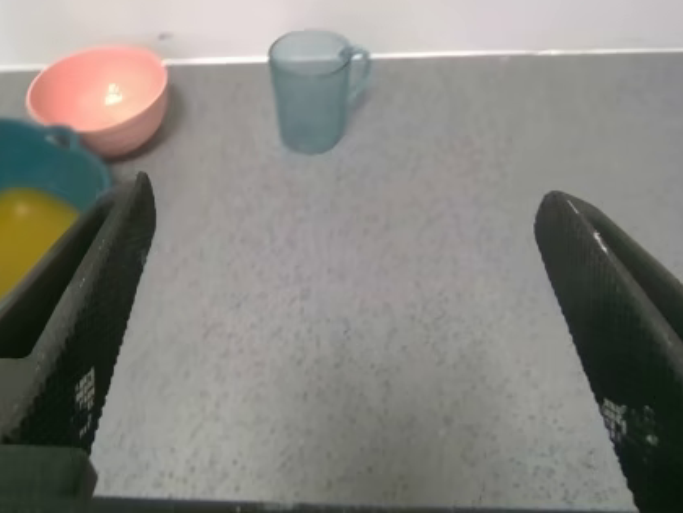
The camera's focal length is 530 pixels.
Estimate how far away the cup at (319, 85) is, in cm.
56.1
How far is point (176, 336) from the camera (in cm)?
45.7
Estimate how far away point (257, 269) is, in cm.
49.8
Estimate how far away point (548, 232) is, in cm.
11.8
